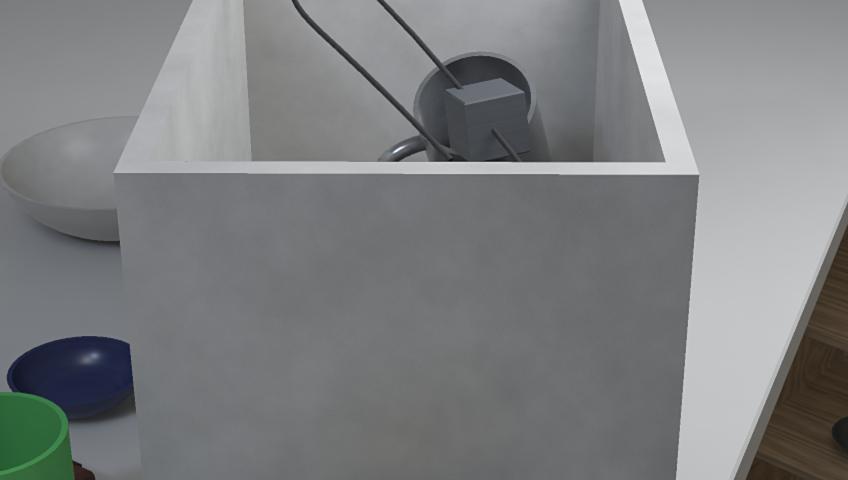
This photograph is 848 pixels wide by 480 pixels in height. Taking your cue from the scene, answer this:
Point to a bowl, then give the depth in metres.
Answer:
(76,374), 0.993 metres

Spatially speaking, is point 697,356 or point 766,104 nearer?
point 697,356

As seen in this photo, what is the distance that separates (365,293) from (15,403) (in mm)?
183

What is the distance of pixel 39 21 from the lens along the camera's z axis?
1.60m

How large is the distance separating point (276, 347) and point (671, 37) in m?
0.88

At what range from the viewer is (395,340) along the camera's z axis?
766 millimetres

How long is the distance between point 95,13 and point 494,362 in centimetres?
97.0

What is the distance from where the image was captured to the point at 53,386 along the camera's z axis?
98.2 cm

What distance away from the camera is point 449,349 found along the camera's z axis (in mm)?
768

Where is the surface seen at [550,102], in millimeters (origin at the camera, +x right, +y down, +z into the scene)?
(85, -92, 1105)

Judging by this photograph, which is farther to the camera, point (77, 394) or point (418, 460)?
point (77, 394)

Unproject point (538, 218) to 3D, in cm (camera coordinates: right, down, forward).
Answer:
(5.1, -1.0, 73.7)

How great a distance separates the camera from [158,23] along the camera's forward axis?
159.8cm

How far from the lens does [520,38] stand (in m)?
1.08

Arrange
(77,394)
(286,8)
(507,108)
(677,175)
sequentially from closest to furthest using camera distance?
1. (677,175)
2. (507,108)
3. (77,394)
4. (286,8)

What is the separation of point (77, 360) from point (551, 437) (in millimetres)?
343

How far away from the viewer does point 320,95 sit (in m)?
1.10

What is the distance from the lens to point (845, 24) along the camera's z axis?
158.8 centimetres
